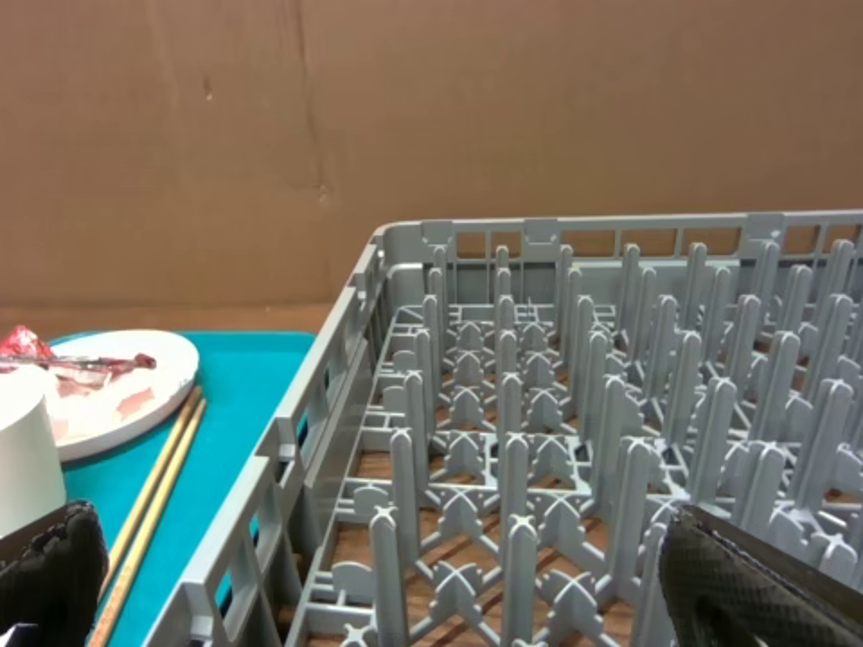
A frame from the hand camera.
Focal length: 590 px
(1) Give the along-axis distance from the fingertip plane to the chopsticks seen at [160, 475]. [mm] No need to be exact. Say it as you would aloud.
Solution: Two hundred forty millimetres
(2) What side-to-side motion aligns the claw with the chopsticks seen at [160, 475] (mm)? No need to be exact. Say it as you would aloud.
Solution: Left by one hundred forty-nine millimetres
